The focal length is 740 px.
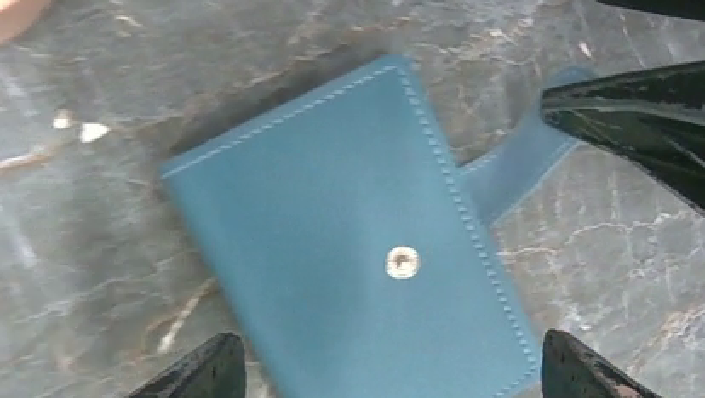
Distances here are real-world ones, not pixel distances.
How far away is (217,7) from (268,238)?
6.7cm

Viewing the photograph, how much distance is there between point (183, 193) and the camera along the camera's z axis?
0.635 ft

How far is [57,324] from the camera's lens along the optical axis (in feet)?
0.643

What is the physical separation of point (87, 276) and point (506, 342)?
0.118 meters

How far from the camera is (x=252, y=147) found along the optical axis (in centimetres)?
19.5

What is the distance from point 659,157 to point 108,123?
14.7 centimetres

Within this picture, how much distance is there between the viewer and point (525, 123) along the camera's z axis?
0.246m

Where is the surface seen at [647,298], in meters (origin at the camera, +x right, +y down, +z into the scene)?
(0.110, 0.037, 0.265)

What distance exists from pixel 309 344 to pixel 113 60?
9.2 centimetres

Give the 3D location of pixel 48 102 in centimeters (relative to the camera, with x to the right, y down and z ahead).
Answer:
(-7.8, -2.4, 19.7)

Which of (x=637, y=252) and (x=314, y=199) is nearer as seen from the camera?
(x=314, y=199)

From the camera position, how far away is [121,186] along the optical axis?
0.202 m

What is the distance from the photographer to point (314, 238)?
7.88 inches

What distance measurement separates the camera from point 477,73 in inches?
9.47

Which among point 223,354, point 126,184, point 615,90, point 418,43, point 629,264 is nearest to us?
point 223,354

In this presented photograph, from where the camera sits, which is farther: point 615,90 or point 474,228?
point 474,228

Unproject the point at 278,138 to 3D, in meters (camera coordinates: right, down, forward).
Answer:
(-0.019, -0.015, 0.197)

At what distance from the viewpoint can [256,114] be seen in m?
0.215

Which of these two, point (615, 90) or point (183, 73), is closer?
point (615, 90)

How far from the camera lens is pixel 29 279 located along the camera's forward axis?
0.637 ft

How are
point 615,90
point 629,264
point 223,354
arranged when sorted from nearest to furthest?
1. point 223,354
2. point 615,90
3. point 629,264

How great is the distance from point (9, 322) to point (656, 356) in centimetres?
21.7

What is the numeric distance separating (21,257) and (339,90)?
93 mm
